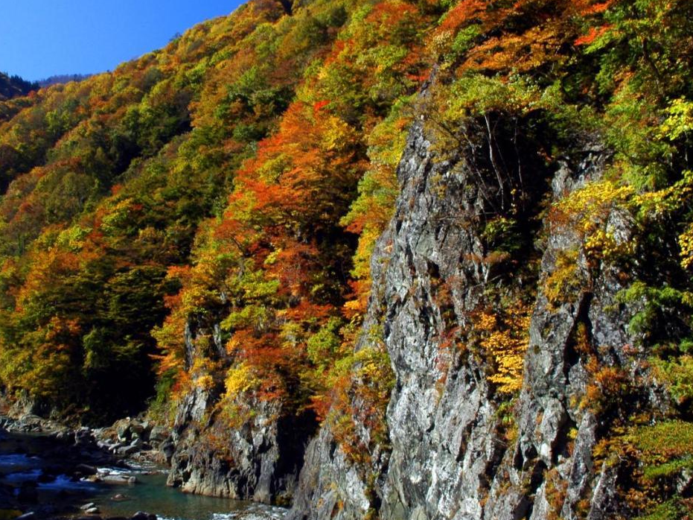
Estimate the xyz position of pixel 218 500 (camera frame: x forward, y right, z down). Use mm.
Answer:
(25798, -5950, 11099)

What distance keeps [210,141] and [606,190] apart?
48450 mm

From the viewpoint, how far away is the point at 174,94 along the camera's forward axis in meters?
76.2

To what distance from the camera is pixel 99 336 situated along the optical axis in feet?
132

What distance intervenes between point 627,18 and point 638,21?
865mm

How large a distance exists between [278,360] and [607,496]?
17.6 meters

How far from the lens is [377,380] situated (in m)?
17.1

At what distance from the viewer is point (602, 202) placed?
34.2 feet

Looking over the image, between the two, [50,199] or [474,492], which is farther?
[50,199]

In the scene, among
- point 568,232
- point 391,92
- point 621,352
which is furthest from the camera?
point 391,92

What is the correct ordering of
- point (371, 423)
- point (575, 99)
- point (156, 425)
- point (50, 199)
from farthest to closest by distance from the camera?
point (50, 199) > point (156, 425) > point (371, 423) > point (575, 99)

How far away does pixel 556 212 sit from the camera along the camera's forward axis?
11.5m

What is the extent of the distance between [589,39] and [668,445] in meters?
9.66

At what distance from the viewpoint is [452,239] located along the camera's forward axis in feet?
45.9

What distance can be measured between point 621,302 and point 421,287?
5.75 m

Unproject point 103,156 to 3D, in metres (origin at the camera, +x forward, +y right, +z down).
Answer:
(70.79, -31.95, -13.67)

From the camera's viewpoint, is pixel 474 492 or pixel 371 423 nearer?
pixel 474 492

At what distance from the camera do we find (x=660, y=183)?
9.73 meters

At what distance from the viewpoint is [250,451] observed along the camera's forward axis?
25632 mm

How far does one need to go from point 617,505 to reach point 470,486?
382cm

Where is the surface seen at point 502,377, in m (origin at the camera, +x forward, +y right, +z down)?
(11.66, 3.11, 2.35)

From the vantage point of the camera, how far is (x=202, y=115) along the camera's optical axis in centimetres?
6161

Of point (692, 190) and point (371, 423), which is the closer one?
point (692, 190)
